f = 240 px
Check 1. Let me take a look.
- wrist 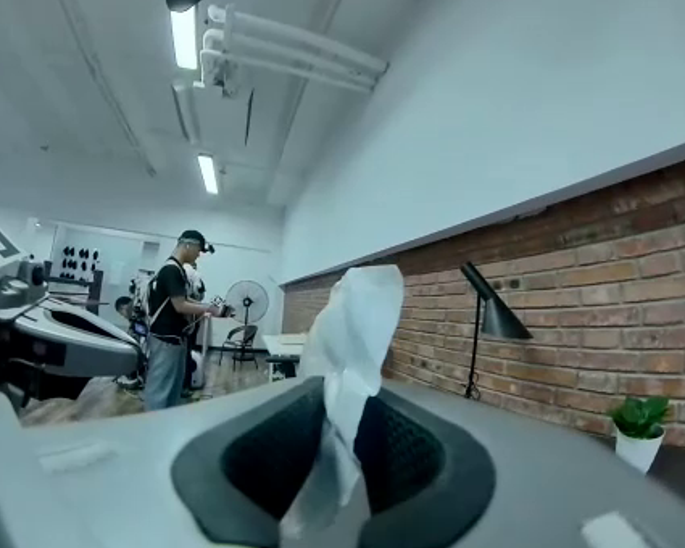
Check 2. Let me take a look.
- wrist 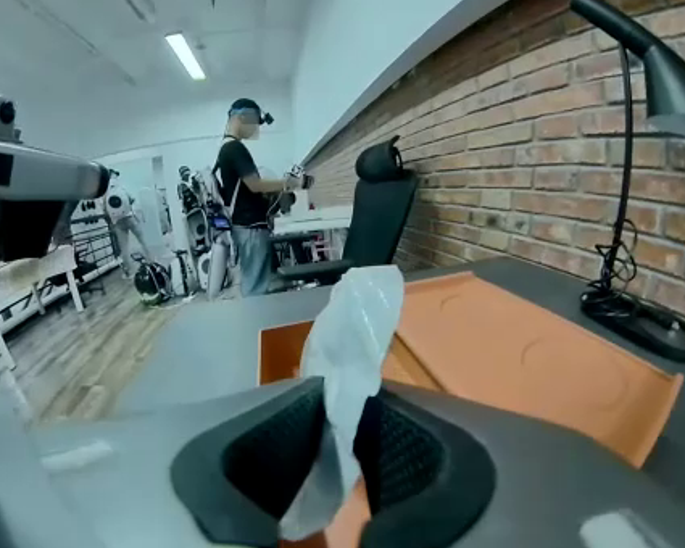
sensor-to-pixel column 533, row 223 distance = 0.53 m.
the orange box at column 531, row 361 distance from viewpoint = 0.15 m.
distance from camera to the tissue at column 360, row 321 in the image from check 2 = 0.10 m.
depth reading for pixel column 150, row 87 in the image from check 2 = 2.96 m.
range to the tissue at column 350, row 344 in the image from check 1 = 0.10 m.
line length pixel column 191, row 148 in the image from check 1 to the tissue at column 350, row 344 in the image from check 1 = 4.53 m.
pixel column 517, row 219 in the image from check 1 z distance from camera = 0.78 m.
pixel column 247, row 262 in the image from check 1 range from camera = 4.64 m.
